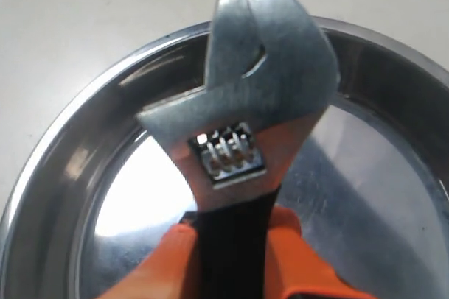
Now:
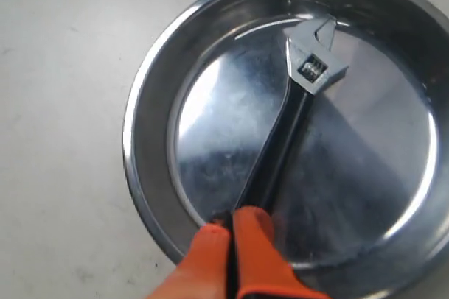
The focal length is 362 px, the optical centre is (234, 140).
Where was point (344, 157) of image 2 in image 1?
hidden
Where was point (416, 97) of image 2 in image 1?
[425, 181]
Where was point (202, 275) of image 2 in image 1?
on the gripper
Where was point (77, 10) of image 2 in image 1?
out of view
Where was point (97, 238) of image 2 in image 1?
out of view
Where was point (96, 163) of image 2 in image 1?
out of view
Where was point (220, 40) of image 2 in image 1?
hidden
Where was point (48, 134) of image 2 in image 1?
out of view
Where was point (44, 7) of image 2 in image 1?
out of view
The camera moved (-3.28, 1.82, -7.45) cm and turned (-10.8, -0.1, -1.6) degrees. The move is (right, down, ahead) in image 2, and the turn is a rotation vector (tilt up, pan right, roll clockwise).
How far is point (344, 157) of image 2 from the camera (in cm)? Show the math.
Same point in image 1: hidden, so can't triangulate
Depth by eye ≈ 24.8 cm
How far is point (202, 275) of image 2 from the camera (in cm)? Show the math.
Same point in image 1: it moves with the camera, so can't triangulate
Depth by eye ≈ 7.8 cm
